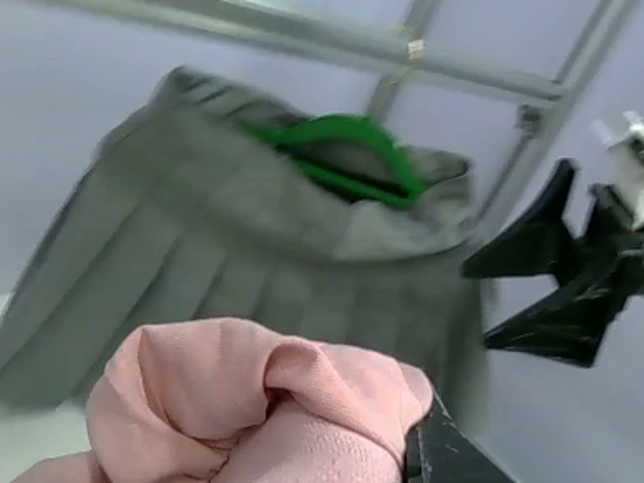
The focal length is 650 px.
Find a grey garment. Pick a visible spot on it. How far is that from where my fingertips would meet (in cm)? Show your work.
Where the fingertips would meet: pixel (402, 388), depth ~ 14.9 cm
Grey garment: pixel (188, 223), depth ~ 59.7 cm
Ahead = object depth - fingertip depth = 59.7 - 14.9 = 44.8 cm
Right of the fingertips ~ -20.4 cm
Down from the fingertips ~ -9.5 cm
Distance = sqrt(ahead**2 + right**2 + down**2) = sqrt(44.8**2 + (-20.4)**2 + (-9.5)**2) = 50.1 cm
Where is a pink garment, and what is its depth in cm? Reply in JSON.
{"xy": [221, 407], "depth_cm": 12.0}
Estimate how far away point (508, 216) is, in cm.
89.5
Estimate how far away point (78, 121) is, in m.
0.737
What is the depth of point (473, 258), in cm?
53.6
